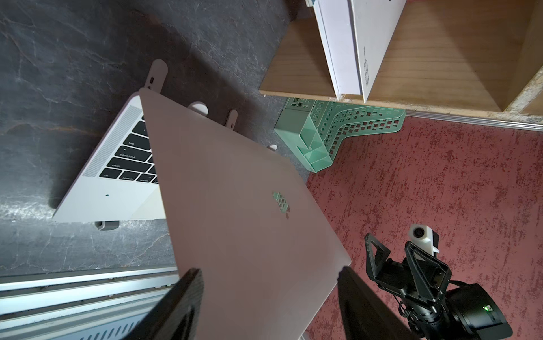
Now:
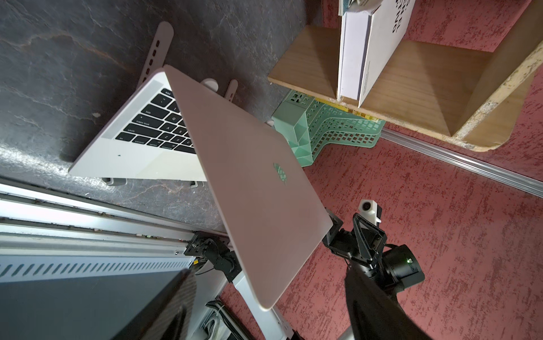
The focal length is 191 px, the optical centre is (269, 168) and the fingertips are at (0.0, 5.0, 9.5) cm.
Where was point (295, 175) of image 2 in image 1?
[301, 202]
